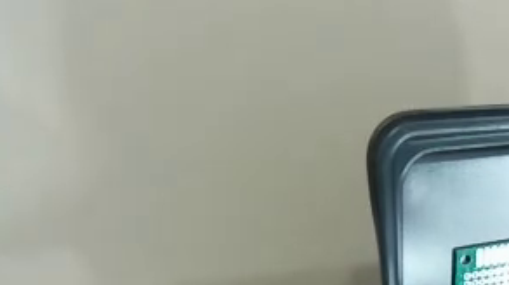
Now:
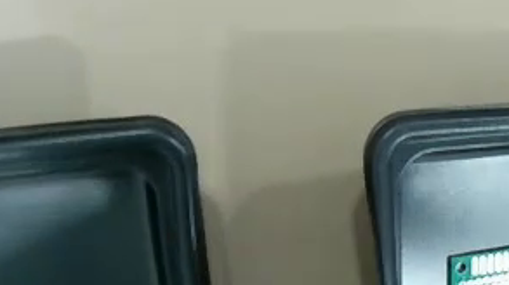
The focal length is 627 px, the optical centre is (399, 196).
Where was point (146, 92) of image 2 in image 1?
out of view
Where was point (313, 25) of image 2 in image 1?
out of view
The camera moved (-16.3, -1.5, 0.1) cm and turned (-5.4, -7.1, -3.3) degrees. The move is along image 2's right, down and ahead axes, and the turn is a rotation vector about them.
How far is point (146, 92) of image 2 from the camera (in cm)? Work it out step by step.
Match in image 1: out of view, so can't triangulate
Estimated depth ≈ 13.8 cm
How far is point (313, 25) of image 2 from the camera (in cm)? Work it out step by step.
Match in image 1: out of view, so can't triangulate
Estimated depth ≈ 14.7 cm
